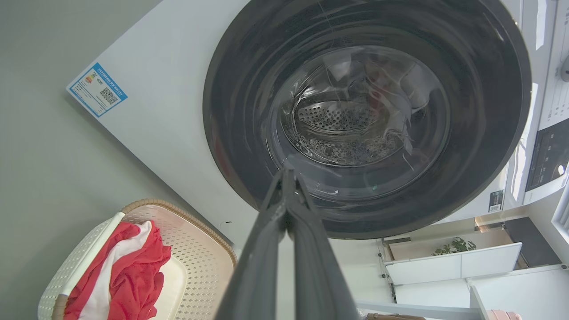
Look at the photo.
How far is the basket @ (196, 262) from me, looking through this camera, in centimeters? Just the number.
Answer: 51.8
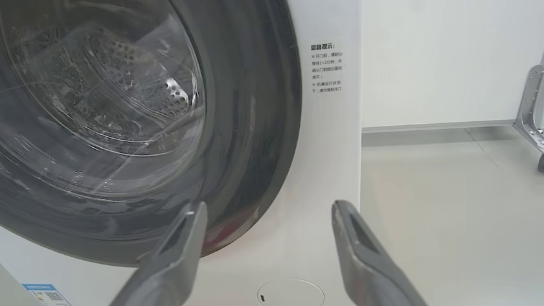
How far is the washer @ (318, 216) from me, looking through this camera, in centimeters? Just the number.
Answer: 41.7
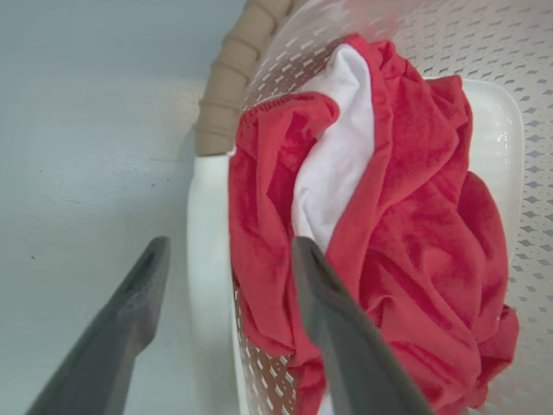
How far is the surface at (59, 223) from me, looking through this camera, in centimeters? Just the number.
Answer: 18.5
